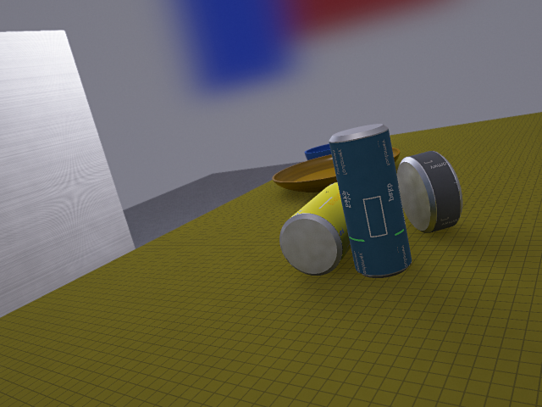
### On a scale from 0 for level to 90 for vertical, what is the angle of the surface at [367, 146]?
90 degrees

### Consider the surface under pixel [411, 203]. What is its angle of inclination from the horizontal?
90 degrees

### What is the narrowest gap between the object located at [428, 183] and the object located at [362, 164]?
0.04 metres

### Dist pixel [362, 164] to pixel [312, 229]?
0.08 metres

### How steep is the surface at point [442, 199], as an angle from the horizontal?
88 degrees

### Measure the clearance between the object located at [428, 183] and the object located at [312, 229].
0.03 metres

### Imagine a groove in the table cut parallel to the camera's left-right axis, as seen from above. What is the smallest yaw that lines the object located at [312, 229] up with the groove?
63 degrees

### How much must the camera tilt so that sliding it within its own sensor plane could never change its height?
77 degrees

